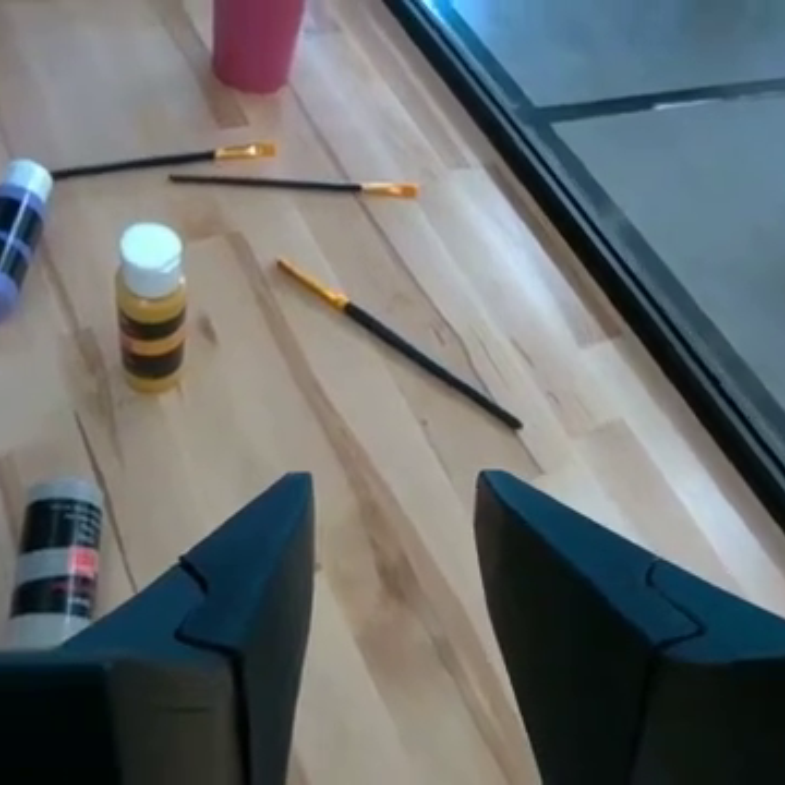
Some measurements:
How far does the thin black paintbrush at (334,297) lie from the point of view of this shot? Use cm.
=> 43.9 centimetres
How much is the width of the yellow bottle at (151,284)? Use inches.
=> 1.2 inches
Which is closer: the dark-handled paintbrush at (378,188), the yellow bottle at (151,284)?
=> The yellow bottle
